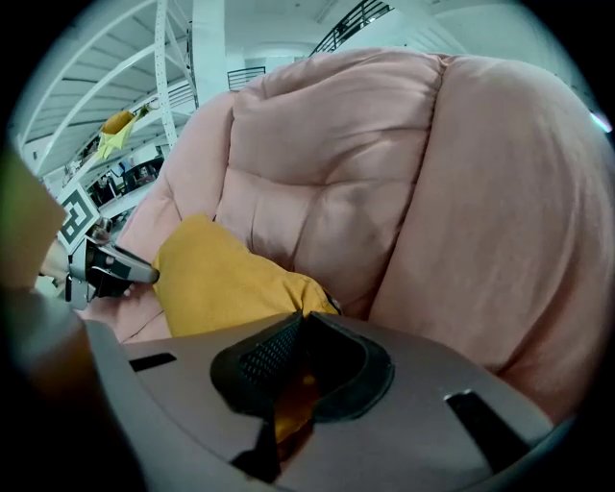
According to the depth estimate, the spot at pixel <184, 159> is 23 cm from the camera.
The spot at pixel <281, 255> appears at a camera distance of 21 cm.
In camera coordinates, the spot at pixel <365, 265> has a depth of 13 cm.
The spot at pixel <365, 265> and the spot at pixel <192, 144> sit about 40 cm from each other.
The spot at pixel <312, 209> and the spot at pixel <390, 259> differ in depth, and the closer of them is the spot at pixel <390, 259>.
